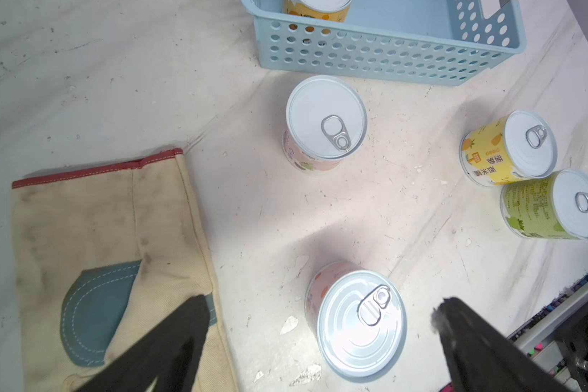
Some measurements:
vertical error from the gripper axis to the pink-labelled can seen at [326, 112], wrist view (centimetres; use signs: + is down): -3.7
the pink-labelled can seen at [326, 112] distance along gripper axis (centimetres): 15.5
